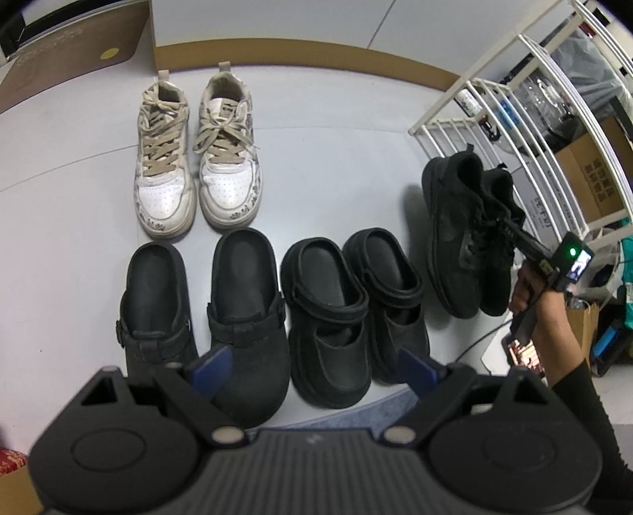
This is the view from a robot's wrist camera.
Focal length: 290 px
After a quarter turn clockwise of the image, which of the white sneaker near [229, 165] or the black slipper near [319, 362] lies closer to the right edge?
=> The white sneaker.
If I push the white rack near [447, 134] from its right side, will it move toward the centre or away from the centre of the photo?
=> Toward the centre.
